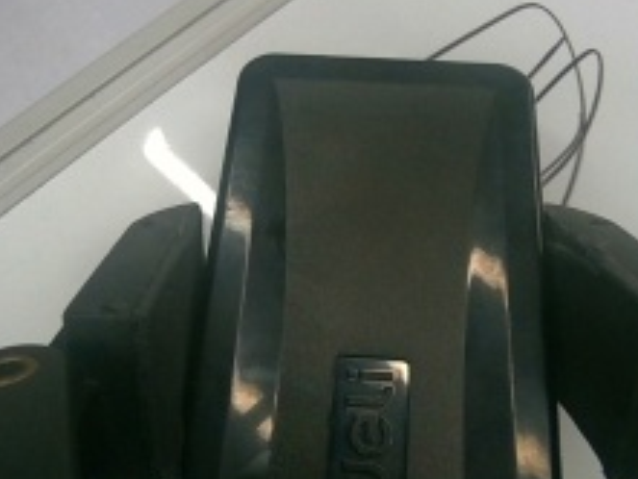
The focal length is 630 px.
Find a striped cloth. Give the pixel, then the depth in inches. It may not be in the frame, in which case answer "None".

None

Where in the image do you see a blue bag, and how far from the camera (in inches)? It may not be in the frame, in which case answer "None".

None

